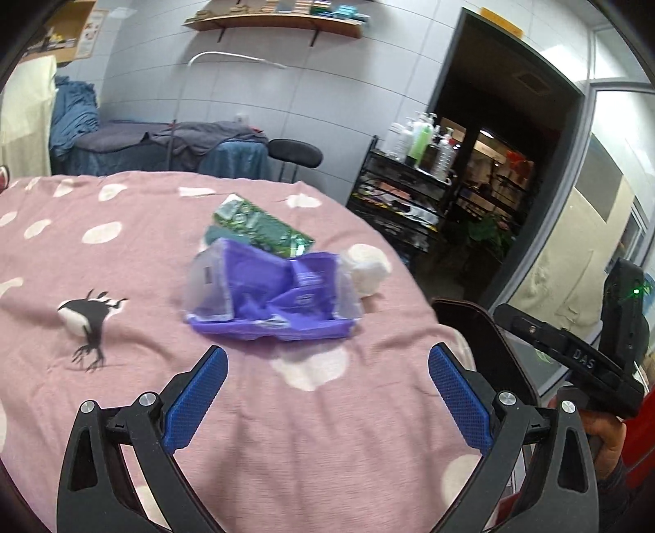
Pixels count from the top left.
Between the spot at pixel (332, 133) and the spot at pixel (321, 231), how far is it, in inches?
Around 46 inches
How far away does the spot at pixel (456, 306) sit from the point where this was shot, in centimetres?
Around 47 centimetres
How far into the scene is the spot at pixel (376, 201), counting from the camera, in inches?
Around 32 inches
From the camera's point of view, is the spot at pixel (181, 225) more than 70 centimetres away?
No
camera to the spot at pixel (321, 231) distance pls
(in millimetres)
Around 372 millimetres
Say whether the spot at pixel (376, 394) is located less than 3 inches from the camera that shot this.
No
